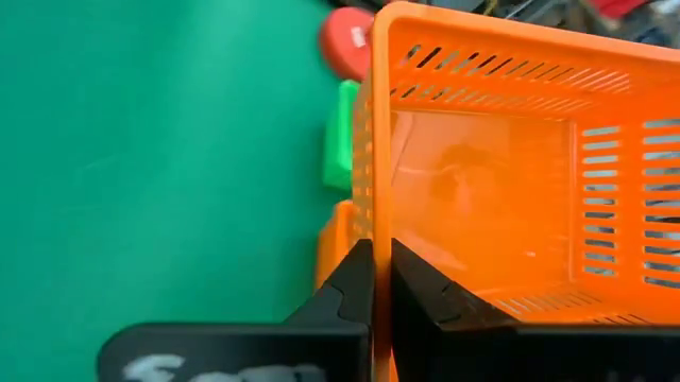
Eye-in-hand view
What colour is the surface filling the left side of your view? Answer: The surface on the left is green.
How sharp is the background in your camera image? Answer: Blurry and out of focus.
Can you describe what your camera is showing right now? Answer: Your black gripper fingers are at the rim of an orange plastic basket with slotted sides, with a green surface to the left and some blurry red, green and orange objects behind the rim.
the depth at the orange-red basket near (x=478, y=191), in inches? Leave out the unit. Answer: 6.8
